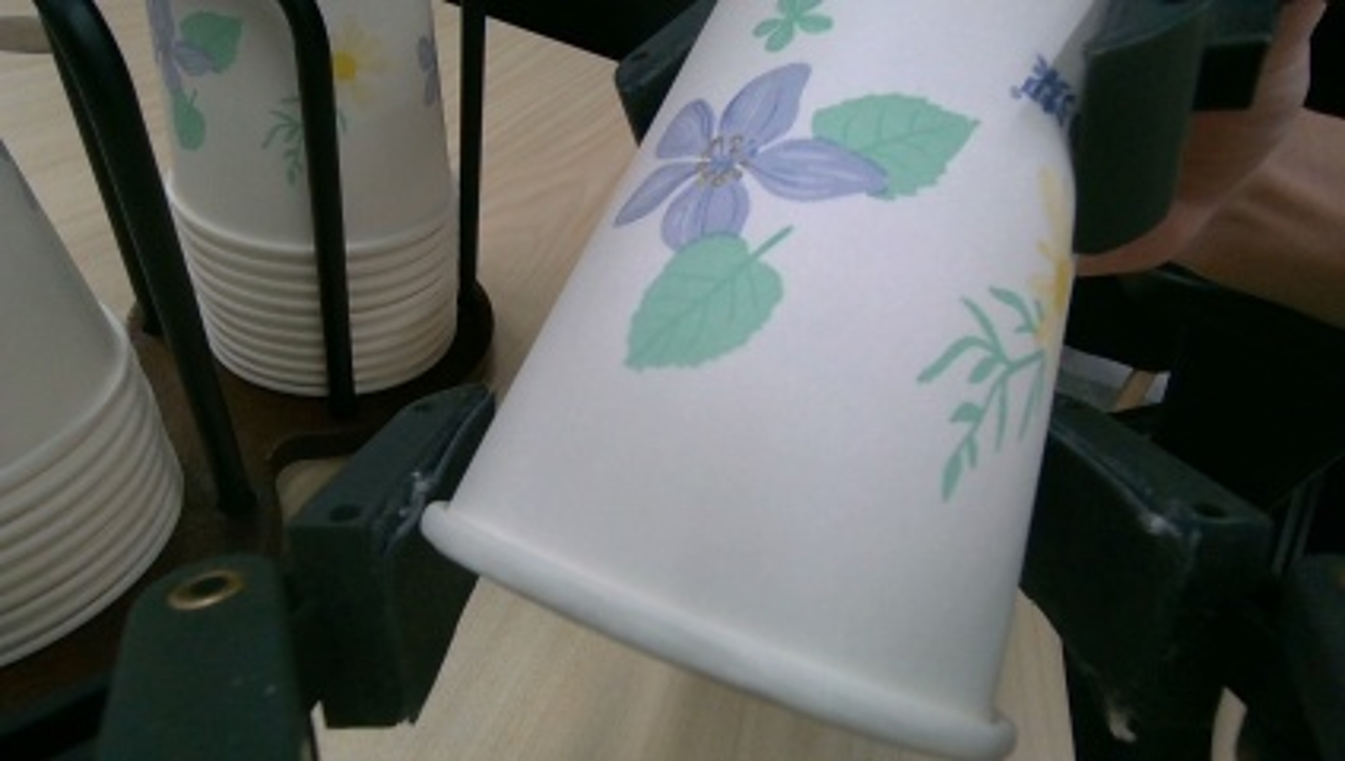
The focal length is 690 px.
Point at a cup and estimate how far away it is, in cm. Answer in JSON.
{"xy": [794, 318], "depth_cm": 5.0}
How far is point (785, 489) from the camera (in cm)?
4.7
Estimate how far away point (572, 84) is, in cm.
46.1
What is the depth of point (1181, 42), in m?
0.062
